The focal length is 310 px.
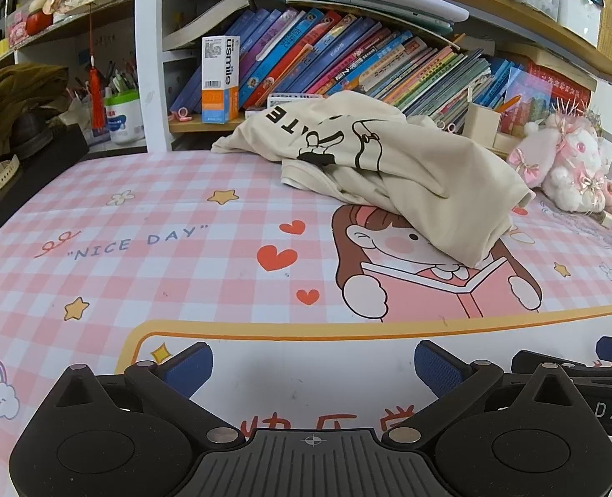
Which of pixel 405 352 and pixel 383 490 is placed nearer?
pixel 383 490

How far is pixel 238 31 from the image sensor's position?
426 mm

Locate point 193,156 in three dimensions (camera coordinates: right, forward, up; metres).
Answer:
(-0.171, 0.441, 0.143)

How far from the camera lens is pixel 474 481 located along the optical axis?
0.039 metres

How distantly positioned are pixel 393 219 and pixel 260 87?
342 millimetres

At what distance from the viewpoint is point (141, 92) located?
400 millimetres

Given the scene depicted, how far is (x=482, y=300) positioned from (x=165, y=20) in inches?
23.30

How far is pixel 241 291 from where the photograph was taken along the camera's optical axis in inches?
8.69

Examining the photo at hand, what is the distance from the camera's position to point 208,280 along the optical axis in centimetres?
22.8

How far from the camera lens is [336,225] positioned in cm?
29.6

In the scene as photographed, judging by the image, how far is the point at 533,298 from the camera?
22.8 centimetres

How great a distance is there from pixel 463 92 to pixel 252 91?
0.373m

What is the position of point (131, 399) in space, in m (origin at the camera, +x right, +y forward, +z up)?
(-0.055, 0.078, -0.046)

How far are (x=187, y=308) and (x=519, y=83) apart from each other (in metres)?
0.616

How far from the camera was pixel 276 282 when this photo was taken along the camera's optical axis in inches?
9.07

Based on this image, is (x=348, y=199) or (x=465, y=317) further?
(x=348, y=199)

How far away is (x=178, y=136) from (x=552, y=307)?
0.579 metres

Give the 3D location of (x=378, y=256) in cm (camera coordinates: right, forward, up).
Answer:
(6.2, 26.1, -0.7)

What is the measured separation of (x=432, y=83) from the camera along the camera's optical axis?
0.461 metres

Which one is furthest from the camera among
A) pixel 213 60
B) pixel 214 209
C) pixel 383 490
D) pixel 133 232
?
pixel 213 60

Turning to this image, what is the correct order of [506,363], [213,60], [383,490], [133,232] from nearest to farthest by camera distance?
1. [383,490]
2. [506,363]
3. [133,232]
4. [213,60]

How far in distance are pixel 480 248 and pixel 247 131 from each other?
1.045ft
